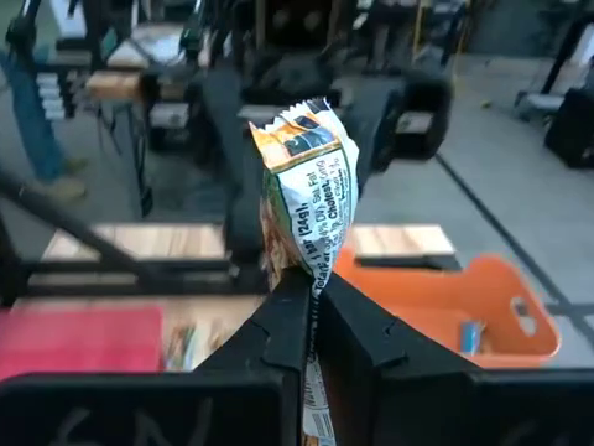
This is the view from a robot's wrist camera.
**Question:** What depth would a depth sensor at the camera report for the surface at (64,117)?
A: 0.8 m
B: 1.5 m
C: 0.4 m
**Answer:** B

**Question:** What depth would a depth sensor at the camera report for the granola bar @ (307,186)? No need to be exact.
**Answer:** 0.1 m

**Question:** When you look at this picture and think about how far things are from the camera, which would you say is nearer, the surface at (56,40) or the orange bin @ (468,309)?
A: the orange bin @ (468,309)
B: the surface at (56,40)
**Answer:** A

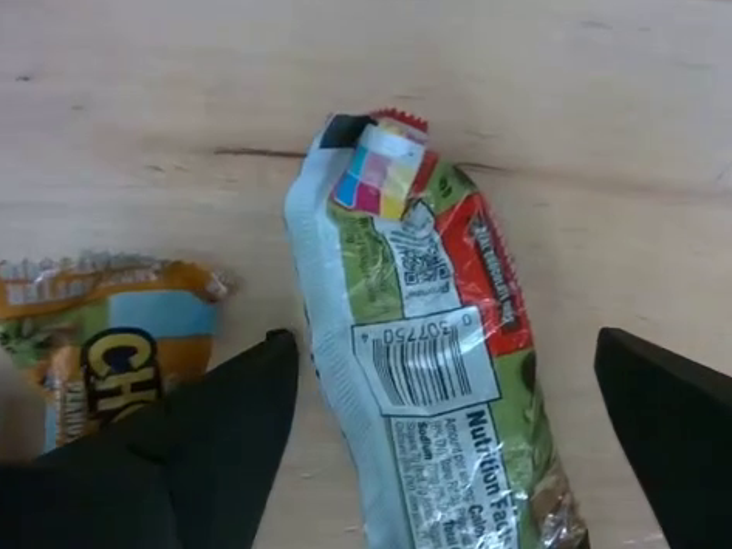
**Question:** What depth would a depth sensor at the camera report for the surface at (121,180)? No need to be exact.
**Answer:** 0.1 m

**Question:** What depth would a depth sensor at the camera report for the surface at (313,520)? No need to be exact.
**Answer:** 0.1 m

